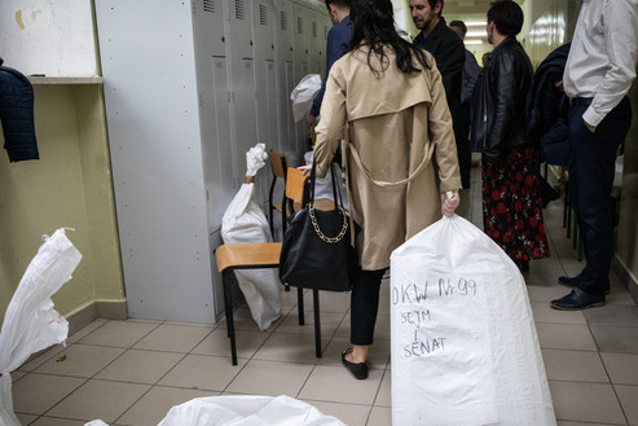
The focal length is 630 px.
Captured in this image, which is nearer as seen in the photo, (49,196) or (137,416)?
(137,416)

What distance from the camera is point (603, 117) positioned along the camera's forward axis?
2.86m

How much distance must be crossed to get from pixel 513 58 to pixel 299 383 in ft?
6.72

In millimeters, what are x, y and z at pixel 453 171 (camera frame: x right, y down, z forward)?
(501, -154, 2339)

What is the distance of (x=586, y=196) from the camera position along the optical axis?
3109mm

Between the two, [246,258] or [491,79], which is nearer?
[246,258]

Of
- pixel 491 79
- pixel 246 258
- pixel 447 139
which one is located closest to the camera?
pixel 447 139

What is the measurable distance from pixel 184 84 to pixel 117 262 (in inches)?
39.6

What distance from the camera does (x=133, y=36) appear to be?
3071 millimetres

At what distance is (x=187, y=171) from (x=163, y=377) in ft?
3.35

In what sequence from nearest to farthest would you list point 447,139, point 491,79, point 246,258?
point 447,139, point 246,258, point 491,79

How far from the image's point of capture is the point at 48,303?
5.65ft

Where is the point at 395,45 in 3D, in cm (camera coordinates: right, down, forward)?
(28, -60, 229)

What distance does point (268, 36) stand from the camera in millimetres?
3991

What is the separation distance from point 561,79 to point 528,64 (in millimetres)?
207

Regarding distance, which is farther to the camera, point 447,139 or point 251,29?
point 251,29

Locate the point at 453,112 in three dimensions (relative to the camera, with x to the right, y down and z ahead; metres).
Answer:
(0.77, -0.58, 3.61)

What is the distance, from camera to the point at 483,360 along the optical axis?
193cm

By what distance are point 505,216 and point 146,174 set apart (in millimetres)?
1994

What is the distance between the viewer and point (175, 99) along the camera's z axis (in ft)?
10.1

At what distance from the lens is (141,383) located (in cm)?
262

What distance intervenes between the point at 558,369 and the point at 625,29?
4.92ft

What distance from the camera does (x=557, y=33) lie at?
5.95m
